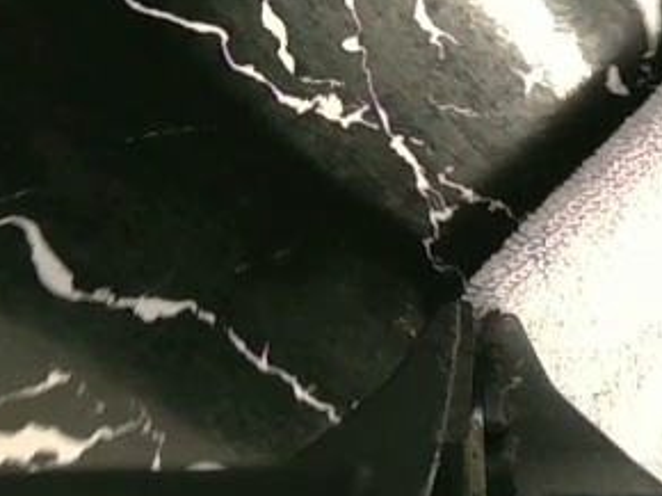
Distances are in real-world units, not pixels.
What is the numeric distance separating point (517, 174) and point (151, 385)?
72mm

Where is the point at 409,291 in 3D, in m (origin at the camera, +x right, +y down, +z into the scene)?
(0.014, 0.008, 0.161)

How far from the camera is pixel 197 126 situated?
0.140 meters

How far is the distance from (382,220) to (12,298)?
59 mm

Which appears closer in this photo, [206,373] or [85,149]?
[85,149]

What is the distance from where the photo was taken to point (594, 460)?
82 millimetres

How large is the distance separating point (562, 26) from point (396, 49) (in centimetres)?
2.9

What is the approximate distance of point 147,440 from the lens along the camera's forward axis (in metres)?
0.165

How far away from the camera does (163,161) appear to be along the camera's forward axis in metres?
0.142

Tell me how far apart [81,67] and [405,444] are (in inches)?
3.00

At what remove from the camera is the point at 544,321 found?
149 millimetres

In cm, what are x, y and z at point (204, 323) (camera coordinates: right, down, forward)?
(-2.1, 1.3, 15.6)

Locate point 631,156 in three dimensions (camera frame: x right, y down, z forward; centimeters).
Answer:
(5.0, -1.5, 14.2)

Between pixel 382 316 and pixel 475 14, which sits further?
pixel 382 316

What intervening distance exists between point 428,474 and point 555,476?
1.2 cm

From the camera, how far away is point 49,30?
0.130 metres

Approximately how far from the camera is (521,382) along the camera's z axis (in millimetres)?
106

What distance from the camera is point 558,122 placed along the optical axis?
0.495 ft

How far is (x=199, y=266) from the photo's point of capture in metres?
0.151

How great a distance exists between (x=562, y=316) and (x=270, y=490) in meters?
0.122
